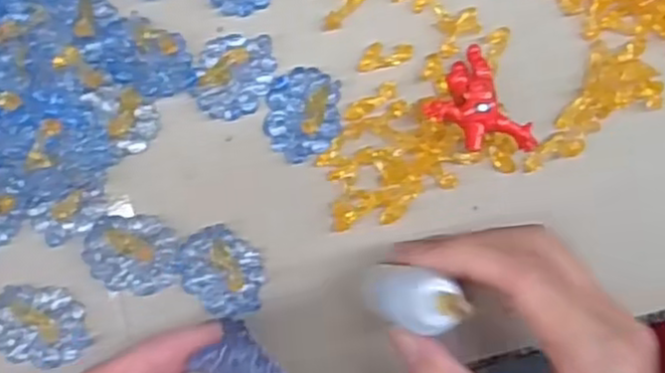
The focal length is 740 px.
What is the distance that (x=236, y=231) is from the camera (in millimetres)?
311

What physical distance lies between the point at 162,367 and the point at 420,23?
17.9 centimetres

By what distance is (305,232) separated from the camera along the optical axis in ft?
1.02

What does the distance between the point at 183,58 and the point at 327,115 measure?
63 mm

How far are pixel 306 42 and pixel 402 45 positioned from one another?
0.133ft

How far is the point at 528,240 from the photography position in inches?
10.52

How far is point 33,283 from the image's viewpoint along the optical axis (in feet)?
0.97

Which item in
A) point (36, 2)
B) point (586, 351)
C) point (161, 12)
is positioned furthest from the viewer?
point (161, 12)

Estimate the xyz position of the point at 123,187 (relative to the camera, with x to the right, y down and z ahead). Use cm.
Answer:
(-8.5, 0.0, 30.3)

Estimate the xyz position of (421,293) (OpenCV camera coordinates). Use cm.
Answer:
(2.9, 3.5, 24.3)

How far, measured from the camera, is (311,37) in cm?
31.4

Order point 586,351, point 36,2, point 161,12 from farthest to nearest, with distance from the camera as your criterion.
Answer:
point 161,12, point 36,2, point 586,351

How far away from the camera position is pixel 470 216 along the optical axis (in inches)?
12.65

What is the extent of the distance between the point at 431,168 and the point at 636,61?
0.344ft

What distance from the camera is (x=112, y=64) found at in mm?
291

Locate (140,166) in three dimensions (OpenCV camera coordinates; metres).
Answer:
(-0.079, -0.008, 0.305)

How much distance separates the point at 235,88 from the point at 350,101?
49 mm

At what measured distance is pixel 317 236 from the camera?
12.20 inches

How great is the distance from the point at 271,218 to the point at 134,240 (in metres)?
0.06

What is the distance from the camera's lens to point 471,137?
1.019 feet

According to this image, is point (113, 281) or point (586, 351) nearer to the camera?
point (586, 351)

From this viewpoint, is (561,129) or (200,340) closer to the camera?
(200,340)
